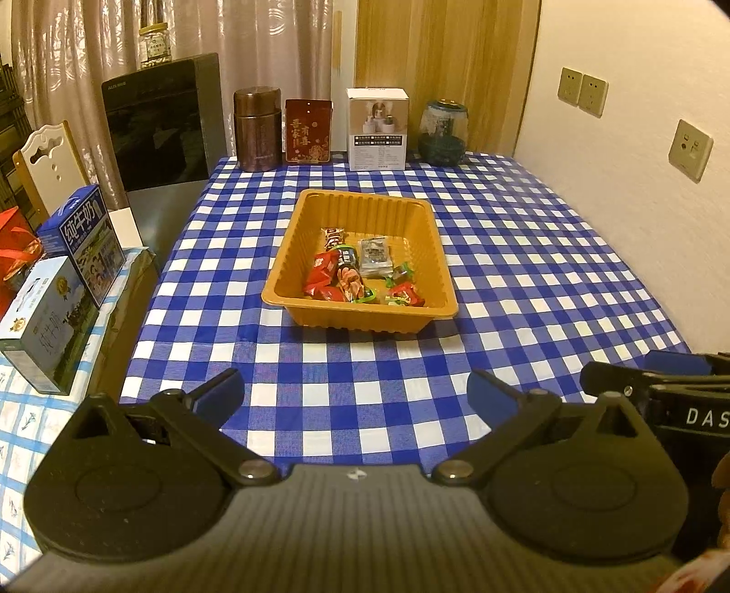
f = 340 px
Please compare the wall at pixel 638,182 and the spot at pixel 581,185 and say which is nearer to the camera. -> The wall at pixel 638,182.
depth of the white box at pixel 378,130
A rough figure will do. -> 71 cm.
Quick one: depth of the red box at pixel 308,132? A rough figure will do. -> 73 cm.
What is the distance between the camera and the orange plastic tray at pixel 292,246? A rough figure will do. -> 44 cm.
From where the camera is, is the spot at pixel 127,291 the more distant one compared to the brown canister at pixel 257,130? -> Yes.
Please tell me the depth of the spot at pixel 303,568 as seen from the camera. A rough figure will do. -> 4 cm.
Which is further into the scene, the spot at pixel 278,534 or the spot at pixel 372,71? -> The spot at pixel 372,71.
